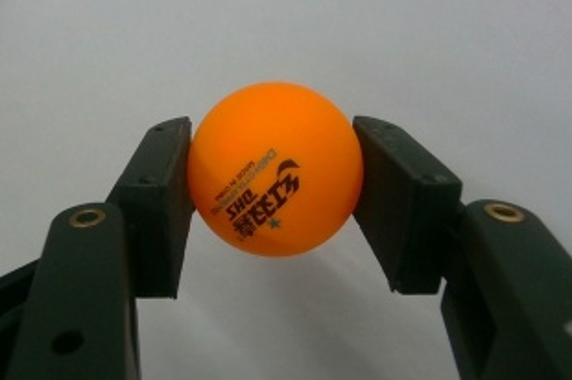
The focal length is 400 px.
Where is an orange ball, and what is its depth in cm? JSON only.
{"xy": [274, 166], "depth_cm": 7.9}
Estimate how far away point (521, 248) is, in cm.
6.2
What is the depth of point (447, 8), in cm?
19.3
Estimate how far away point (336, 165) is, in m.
0.083
